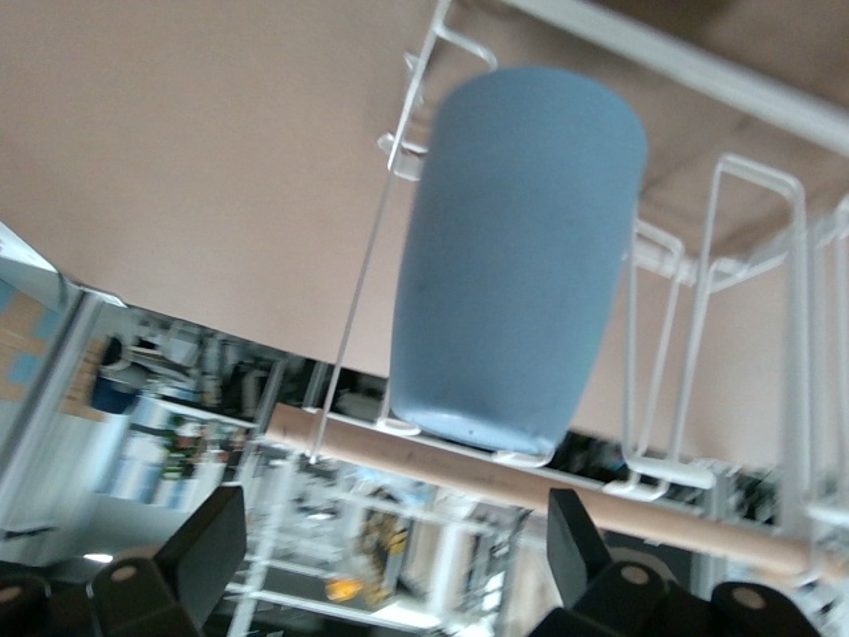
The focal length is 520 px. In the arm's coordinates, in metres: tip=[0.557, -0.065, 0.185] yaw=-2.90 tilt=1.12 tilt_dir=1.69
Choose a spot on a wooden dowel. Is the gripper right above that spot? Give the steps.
Wooden dowel: pixel (451, 465)
Spot straight below the gripper: (507, 79)
Gap right in the picture ≈ 0.014 m, ignoring height (the point only appears left of the landing spot because of the viewpoint)
Gap up in the picture ≈ -0.020 m
Picture right, in the arm's axes = (cos(yaw), sin(yaw)) = (cos(-2.90), sin(-2.90)) = (-0.971, -0.239)
Picture up, in the arm's axes = (-sin(yaw), cos(yaw)) = (0.239, -0.971)
Move = gap right × picture right + gap up × picture up = 0.014 × (-0.971, -0.239) + (-0.020) × (0.239, -0.971) = (-0.018, 0.016) m
New position = tip + move = (0.557, -0.065) + (-0.018, 0.016) = (0.539, -0.049) m
Length of the move = √((-0.018)² + 0.016²) = 0.024 m
Lined up (within 0.02 m)? 0.024 ≥ 0.02, so no
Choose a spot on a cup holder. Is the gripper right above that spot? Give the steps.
Cup holder: pixel (797, 345)
Spot straight below the gripper: (507, 79)
Gap right in the picture ≈ 0.152 m
Gap up in the picture ≈ -0.040 m
Picture right, in the arm's axes = (cos(yaw), sin(yaw)) = (cos(-2.90), sin(-2.90)) = (-0.971, -0.239)
Picture up, in the arm's axes = (-sin(yaw), cos(yaw)) = (0.239, -0.971)
Move = gap right × picture right + gap up × picture up = 0.152 × (-0.971, -0.239) + (-0.040) × (0.239, -0.971) = (-0.157, 0.003) m
New position = tip + move = (0.557, -0.065) + (-0.157, 0.003) = (0.400, -0.062) m
Length of the move = √((-0.157)² + 0.003²) = 0.157 m
Lined up (within 0.02 m)? 0.157 ≥ 0.02, so no
